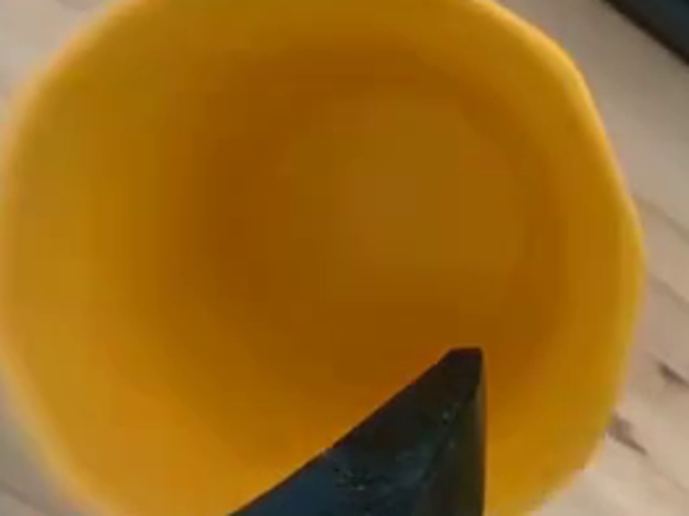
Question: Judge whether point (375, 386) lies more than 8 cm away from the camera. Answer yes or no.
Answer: yes

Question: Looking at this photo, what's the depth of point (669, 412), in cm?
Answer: about 21.2 cm

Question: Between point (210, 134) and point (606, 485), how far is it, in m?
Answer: about 0.134 m

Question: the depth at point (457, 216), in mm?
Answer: about 189 mm

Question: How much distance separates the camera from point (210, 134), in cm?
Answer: about 16.5 cm

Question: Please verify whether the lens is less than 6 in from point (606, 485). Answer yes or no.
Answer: no

